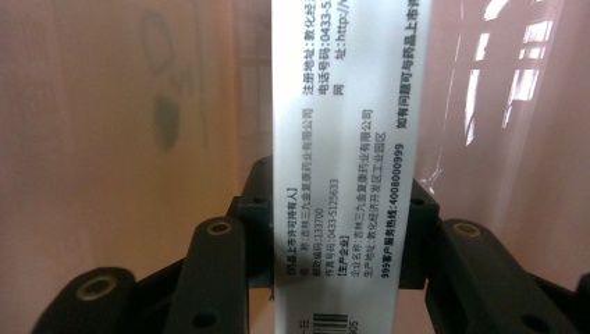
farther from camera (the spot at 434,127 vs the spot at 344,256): the spot at 434,127
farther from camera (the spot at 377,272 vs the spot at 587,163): the spot at 587,163
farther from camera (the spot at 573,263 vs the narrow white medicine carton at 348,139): the spot at 573,263
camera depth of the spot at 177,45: 14.9cm
